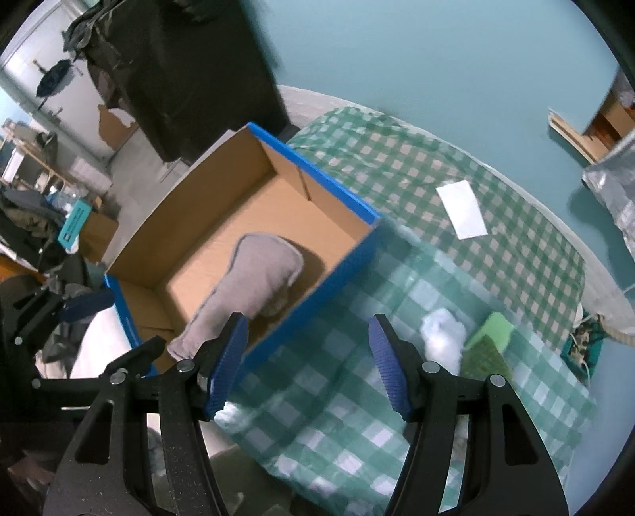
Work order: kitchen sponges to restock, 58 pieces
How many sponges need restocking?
The work order lists 58 pieces.
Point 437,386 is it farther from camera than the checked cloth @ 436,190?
Nope
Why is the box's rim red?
The box's rim is blue, not red.
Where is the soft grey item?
It is in the open cardboard box, draped over its near edge.
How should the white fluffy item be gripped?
Gently, with a light pinch.
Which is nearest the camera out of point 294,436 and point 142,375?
Point 142,375, I think.
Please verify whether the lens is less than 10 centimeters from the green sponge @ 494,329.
Nope
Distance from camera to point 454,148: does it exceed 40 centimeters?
Yep
